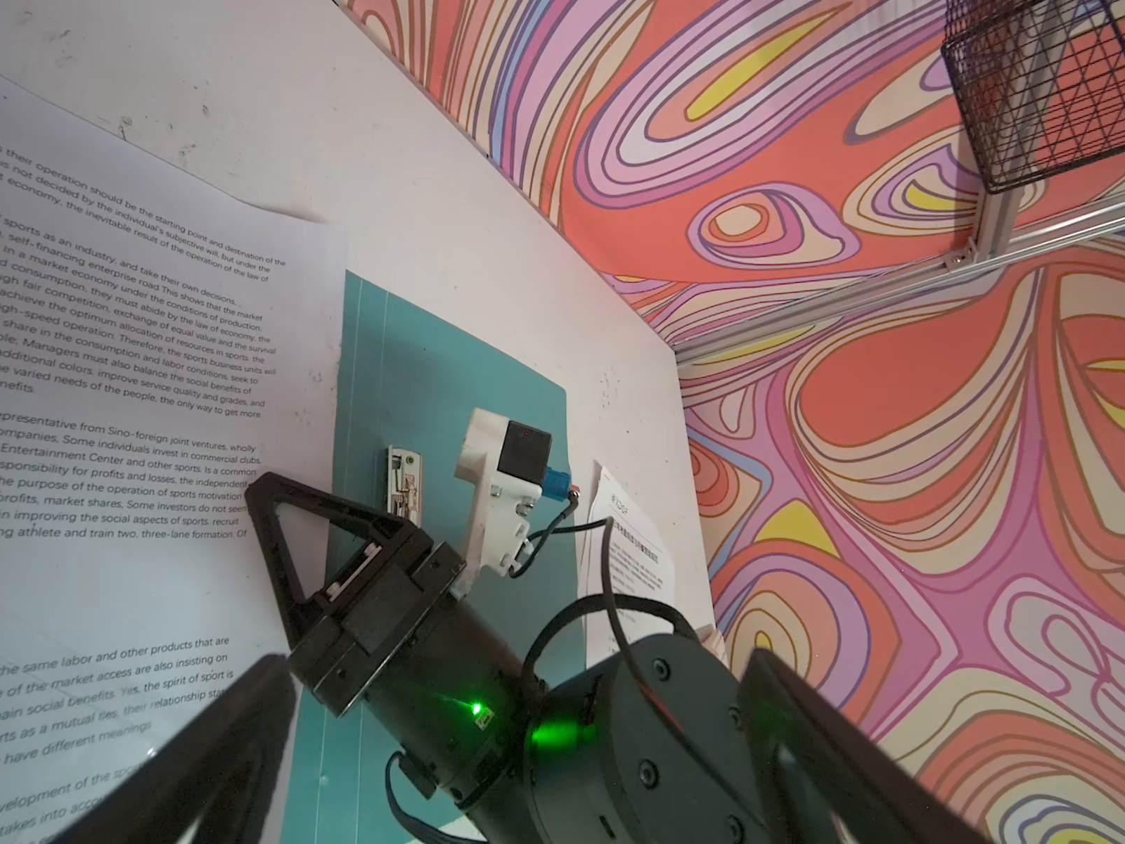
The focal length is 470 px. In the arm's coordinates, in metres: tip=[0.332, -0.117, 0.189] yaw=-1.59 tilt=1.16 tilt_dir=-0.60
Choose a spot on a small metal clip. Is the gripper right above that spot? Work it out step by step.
Small metal clip: pixel (404, 482)
Going straight down, the gripper lands at: (163, 664)
Offset right in the image ≈ 0.111 m
Offset up in the image ≈ 0.096 m
Image right, in the arm's axes = (cos(yaw), sin(yaw)) = (cos(-1.59), sin(-1.59)) = (-0.019, -1.000)
Image up, in the arm's axes = (-sin(yaw), cos(yaw)) = (1.000, -0.019)
Move = offset right · image right + offset up · image up = 0.111 · (-0.019, -1.000) + 0.096 · (1.000, -0.019) = (0.094, -0.113) m
Target = tip + move = (0.332, -0.117) + (0.094, -0.113) = (0.426, -0.230) m
Distance to move = √(0.094² + (-0.113)²) = 0.147 m
Lined up (within 0.02 m)? 0.147 ≥ 0.02, so no
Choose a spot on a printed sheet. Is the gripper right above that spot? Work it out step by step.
Printed sheet: pixel (50, 438)
Going straight down, the gripper lands at: (163, 664)
Offset right in the image ≈ -0.057 m
Offset up in the image ≈ 0.076 m
Image right, in the arm's axes = (cos(yaw), sin(yaw)) = (cos(-1.59), sin(-1.59)) = (-0.019, -1.000)
Image up, in the arm's axes = (-sin(yaw), cos(yaw)) = (1.000, -0.019)
Move = offset right · image right + offset up · image up = -0.057 · (-0.019, -1.000) + 0.076 · (1.000, -0.019) = (0.077, 0.056) m
Target = tip + move = (0.332, -0.117) + (0.077, 0.056) = (0.409, -0.061) m
Distance to move = √(0.077² + 0.056²) = 0.095 m
Lined up (within 0.02 m)? 0.095 ≥ 0.02, so no
